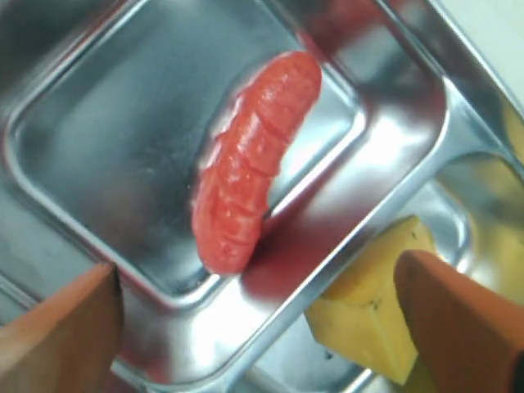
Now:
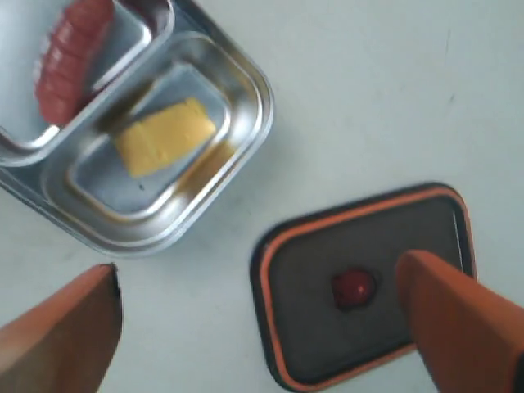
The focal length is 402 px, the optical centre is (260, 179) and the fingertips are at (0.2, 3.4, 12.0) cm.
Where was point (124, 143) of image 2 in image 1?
[319, 308]
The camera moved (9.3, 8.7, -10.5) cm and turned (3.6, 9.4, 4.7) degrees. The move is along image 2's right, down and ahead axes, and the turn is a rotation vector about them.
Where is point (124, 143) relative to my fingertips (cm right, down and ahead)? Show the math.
Match in image 1: (319, 308)
Lens distortion: small
Without the rotation = (319, 308) rotated by (-3.6, -9.4, -4.7) degrees = (265, 332)
Disparity in y = 332 - 143 = 189 px
Pixels from centre = 332 - 179 = 153 px
Depth = (focal length * move down - pixels from centre * move ahead) / disparity = (402 * 8.7 - 153 * (-10.5)) / 189 = (3497.4 - (-1606.5)) / 189 = 5103.9 / 189 = 27.0 cm
Right of the camera = (x - centre x) * depth / focal length = (124 - 260) * 27.0 / 402 = -9.1 cm
Down from the camera = (y - centre y) * depth / focal length = (143 - 179) * 27.0 / 402 = -2.4 cm
From the fingertips = (right, down, depth) - fingertips = (-9.1, -2.4, 27.0) - (0.2, 3.4, 12.0) = (-9.3, -5.8, 15.0) cm
Between the fingers? no
